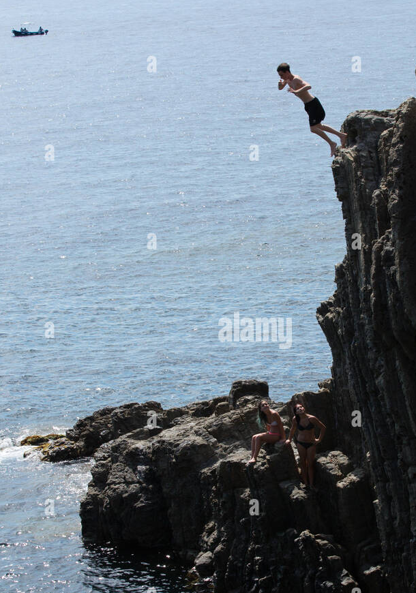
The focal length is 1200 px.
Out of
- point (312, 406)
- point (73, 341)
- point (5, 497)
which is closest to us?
point (312, 406)

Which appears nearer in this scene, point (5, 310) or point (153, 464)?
point (153, 464)

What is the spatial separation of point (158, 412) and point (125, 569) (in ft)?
26.4

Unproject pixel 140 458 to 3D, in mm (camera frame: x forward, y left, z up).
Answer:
(41161, 2305, -5548)

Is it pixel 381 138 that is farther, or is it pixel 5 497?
pixel 5 497

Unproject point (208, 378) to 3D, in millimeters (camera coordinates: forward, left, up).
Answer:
(58663, -14, -4006)

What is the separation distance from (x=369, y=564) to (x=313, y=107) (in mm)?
12741

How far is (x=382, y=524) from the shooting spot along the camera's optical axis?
31774 millimetres

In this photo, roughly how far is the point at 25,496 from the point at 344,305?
18.5 metres

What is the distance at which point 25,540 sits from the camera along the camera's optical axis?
140 ft

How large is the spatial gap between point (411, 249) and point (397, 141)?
9.11 feet

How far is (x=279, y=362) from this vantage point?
59537mm

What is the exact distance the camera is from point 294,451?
35.7 metres

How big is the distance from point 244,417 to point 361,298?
9.01m

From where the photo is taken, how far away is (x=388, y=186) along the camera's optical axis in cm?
3004

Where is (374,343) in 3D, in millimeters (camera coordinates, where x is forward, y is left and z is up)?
(30898, -4280, -1218)

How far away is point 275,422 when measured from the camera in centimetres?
3530

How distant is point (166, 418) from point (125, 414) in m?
2.82

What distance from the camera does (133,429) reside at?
4588 centimetres

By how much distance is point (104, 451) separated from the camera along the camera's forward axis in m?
43.7

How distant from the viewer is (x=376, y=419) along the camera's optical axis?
3187cm

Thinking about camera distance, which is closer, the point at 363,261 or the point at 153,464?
the point at 363,261

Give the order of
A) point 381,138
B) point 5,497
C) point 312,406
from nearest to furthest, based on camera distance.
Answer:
1. point 381,138
2. point 312,406
3. point 5,497
